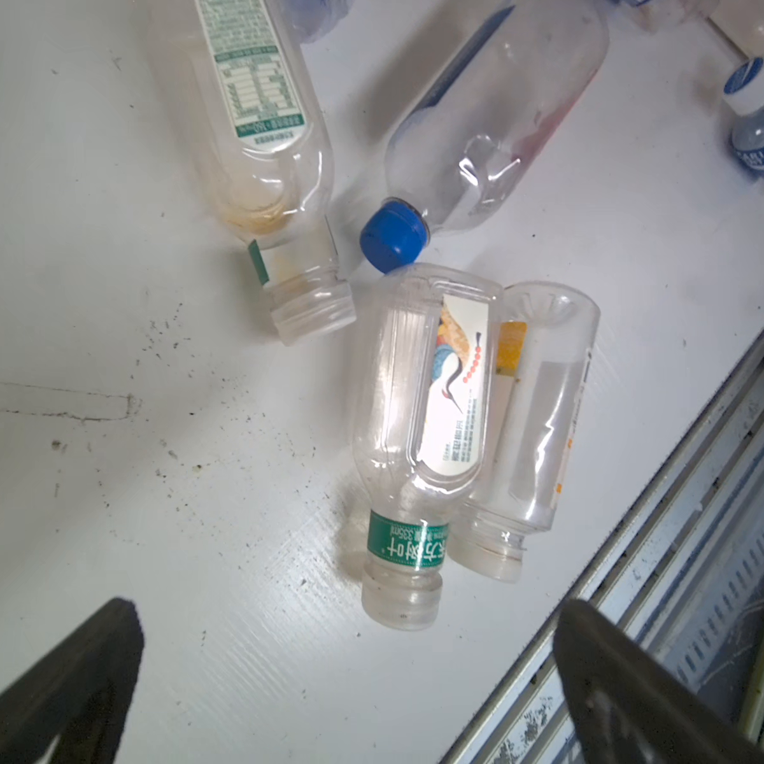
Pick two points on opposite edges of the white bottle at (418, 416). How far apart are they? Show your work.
True size ≈ 15.8 cm
Edge pixels: (393, 627), (437, 266)
Apparent size = √((437 - 393)² + (627 - 266)²) = 364 px
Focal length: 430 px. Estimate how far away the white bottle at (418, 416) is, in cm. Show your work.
Distance from the camera = focal length × true size / apparent size = 430 × 15.8 / 364 = 18.7 cm
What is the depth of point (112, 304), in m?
0.204
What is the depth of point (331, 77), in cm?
24.3
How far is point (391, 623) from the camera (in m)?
0.201
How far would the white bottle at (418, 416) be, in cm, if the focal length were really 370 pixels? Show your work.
Distance from the camera = focal length × true size / apparent size = 370 × 15.8 / 364 = 16.1 cm
